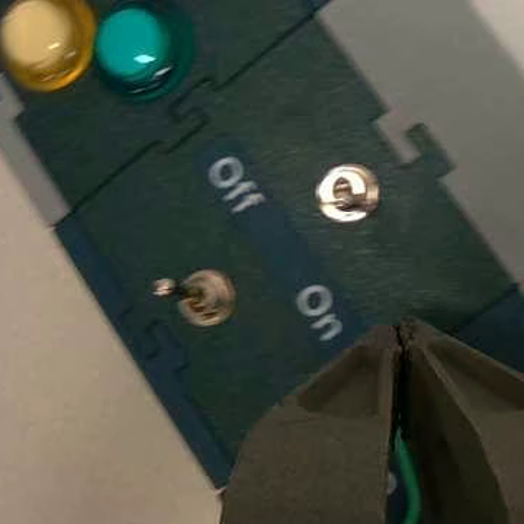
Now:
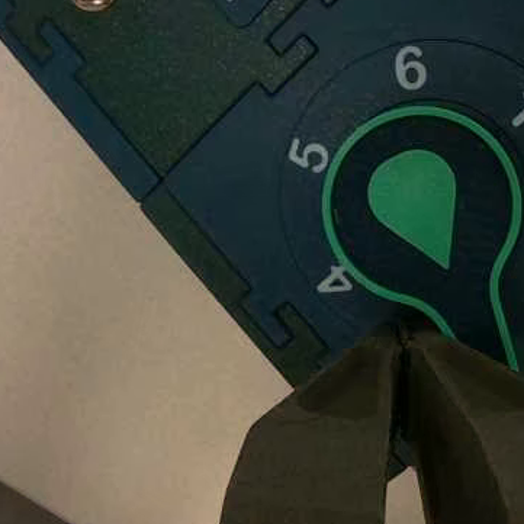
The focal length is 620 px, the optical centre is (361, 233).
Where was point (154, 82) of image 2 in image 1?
[248, 392]
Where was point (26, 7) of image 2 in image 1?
[143, 308]
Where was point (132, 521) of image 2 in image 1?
out of view
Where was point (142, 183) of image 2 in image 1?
[223, 475]
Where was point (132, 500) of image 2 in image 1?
out of view
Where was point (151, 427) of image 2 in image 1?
out of view
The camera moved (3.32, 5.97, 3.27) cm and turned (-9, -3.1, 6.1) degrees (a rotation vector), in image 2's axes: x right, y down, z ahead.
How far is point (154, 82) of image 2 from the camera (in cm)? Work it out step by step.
In image 1: (248, 392)
Lens distortion: small
With the camera's turn undone = (248, 392) rotated by (9, 3.1, -6.1) degrees = (297, 300)
Shift in y = 300 − 82 = 218 px
Pixels from centre = 300 − 233 = 67 px
Depth = (focal length × move down − pixels from centre × move ahead) ÷ shift = (620 × 5.97 − 67 × 3.27) ÷ 218 = (3701.4 − 219.09) ÷ 218 = 3482.31 ÷ 218 = 16.0 cm
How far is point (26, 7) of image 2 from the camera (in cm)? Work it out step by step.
In image 1: (143, 308)
Lens distortion: small
With the camera's turn undone = (143, 308) rotated by (9, 3.1, -6.1) degrees = (186, 230)
Shift in y = 230 − 7 = 223 px
Pixels from centre = 230 − 233 = -3 px
Depth = (focal length × move down − pixels from centre × move ahead) ÷ shift = (620 × 5.97 − (-3) × 3.27) ÷ 223 = (3701.4 − (-9.81)) ÷ 223 = 3711.21 ÷ 223 = 16.6 cm
